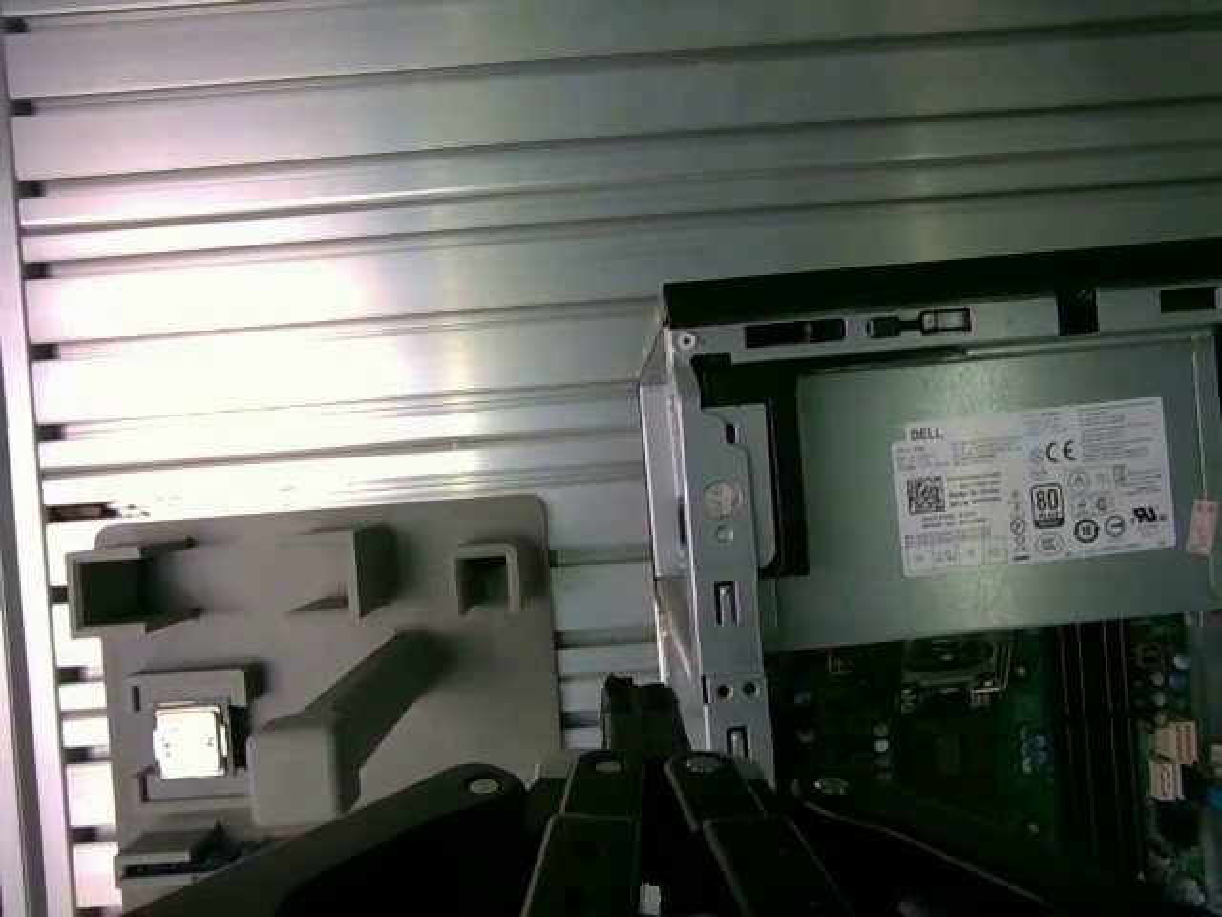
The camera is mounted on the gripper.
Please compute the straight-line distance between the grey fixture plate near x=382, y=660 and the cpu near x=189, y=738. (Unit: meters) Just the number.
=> 0.119
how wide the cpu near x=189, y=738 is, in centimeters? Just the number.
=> 3.5
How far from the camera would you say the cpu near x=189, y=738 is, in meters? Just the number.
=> 0.349
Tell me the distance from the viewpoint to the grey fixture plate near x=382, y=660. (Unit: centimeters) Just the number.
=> 31.0
